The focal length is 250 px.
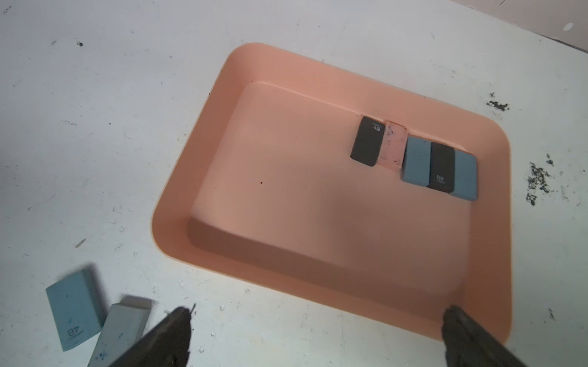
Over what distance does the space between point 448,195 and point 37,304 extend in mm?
351

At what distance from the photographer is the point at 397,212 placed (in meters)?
0.23

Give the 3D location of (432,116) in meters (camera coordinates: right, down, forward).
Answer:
(0.138, -0.063, 0.240)

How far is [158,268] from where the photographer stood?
218mm

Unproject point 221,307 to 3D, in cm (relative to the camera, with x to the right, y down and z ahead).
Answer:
(-5.6, 9.1, 21.0)

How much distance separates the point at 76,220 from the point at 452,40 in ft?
1.44

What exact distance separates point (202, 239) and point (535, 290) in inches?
12.04

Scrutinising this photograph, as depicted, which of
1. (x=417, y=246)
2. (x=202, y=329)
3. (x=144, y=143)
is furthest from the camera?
(x=144, y=143)

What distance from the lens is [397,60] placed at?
291 millimetres

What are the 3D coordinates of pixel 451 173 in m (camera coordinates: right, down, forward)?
(0.156, -0.009, 0.237)

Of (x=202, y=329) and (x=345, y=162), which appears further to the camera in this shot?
(x=345, y=162)

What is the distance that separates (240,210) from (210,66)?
151mm

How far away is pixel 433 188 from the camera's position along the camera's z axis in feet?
0.78

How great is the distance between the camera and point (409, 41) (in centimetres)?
30.1

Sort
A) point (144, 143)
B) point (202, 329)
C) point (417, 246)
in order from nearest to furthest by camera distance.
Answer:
point (202, 329) < point (417, 246) < point (144, 143)

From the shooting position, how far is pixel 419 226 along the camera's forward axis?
0.23 meters

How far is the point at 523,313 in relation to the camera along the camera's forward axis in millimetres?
214

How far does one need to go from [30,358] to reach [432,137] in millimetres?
373

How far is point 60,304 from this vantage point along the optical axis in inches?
7.86

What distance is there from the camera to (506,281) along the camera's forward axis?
184 millimetres

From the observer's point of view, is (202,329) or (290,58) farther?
(290,58)

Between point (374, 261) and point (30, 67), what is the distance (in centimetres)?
36.9
